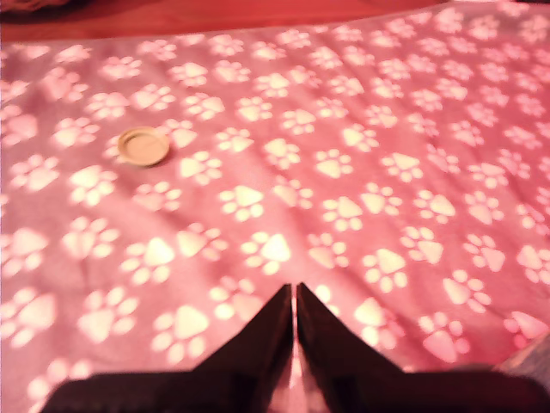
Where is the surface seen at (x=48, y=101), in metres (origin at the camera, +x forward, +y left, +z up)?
(0.315, 0.185, 0.088)

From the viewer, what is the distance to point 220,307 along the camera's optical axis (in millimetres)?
237

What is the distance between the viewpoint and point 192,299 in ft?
0.781

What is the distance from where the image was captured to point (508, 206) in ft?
1.064

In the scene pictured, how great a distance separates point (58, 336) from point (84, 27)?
31.0 cm

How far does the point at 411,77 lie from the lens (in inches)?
16.37

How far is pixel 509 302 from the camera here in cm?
27.2

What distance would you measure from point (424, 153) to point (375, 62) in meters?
0.134

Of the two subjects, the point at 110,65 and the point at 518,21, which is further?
the point at 518,21

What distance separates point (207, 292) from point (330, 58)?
28.9cm

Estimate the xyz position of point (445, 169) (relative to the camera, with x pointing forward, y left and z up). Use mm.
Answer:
(340, -146, 35)

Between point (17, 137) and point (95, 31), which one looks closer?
point (17, 137)

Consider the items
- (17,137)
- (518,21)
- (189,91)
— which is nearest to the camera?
(17,137)

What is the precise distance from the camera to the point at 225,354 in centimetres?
8.4

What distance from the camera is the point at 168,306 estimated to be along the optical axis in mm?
234

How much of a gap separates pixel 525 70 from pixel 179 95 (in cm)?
40.1

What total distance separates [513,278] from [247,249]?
0.195 metres

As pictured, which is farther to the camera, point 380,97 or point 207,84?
point 380,97

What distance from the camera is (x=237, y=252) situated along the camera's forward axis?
0.263 metres

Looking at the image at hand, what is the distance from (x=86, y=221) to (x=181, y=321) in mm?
96

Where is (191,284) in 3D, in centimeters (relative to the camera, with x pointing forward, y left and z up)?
(24.3, 5.4, -4.7)

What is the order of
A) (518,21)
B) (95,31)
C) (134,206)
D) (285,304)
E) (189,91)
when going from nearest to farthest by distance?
(285,304), (134,206), (189,91), (95,31), (518,21)

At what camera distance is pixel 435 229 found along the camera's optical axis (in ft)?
0.987
